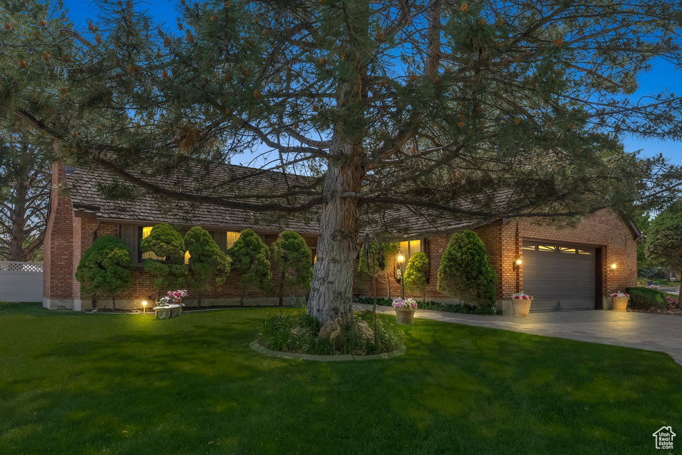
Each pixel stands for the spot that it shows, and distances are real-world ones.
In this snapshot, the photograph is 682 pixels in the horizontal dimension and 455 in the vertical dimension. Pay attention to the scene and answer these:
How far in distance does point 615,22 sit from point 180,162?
255 inches

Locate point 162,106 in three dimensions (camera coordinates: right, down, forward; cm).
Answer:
(-212, -144, 534)

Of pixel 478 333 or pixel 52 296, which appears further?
pixel 52 296

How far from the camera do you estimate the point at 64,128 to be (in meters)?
5.45

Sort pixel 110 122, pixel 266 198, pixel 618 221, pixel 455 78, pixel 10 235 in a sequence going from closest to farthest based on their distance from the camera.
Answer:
pixel 455 78 < pixel 110 122 < pixel 266 198 < pixel 618 221 < pixel 10 235

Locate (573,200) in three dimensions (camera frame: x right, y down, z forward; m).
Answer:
(3.94, -0.45, 7.60)

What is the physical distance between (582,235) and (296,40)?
13.4m

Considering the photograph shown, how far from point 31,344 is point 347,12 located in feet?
25.1

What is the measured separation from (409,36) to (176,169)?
4.09 metres

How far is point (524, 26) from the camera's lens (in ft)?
19.9

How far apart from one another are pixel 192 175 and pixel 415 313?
28.5 ft

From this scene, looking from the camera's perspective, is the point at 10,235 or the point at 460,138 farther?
the point at 10,235

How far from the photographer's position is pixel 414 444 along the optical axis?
11.9 feet

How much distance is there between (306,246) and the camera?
51.9 ft

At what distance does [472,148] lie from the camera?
548 centimetres

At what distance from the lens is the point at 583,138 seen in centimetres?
531

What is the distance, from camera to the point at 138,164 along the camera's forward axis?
650cm

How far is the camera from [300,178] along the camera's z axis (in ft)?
34.3

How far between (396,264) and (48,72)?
1391 cm

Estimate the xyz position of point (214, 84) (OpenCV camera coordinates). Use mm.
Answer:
(-1417, -1592, 5020)

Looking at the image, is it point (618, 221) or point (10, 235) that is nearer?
point (618, 221)

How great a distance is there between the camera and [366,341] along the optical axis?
23.2 feet

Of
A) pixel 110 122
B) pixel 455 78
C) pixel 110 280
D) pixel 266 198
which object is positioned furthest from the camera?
pixel 110 280
